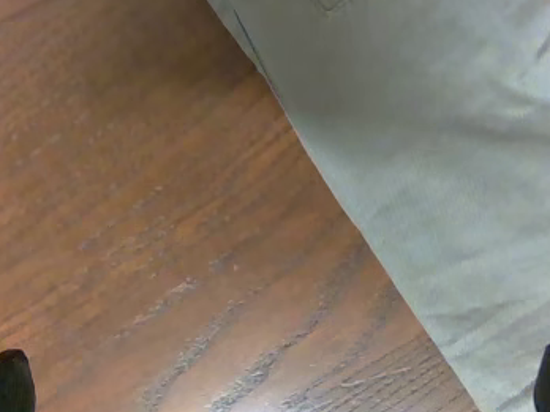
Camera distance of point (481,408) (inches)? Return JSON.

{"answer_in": 7.4}

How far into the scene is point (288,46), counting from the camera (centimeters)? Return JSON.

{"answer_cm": 19.3}

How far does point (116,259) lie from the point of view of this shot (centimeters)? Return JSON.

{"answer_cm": 21.1}

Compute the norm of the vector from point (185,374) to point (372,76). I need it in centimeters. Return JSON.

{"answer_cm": 13.9}

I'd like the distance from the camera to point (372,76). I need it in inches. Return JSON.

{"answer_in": 7.5}

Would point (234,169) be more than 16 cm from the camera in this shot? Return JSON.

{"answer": true}

